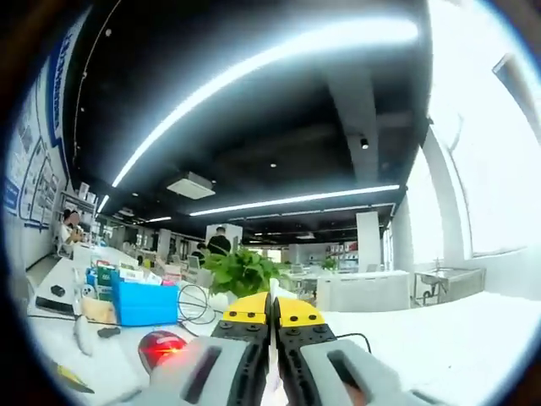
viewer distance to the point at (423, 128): 1.79 meters
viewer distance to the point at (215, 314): 0.64 meters
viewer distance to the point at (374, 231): 4.73 meters
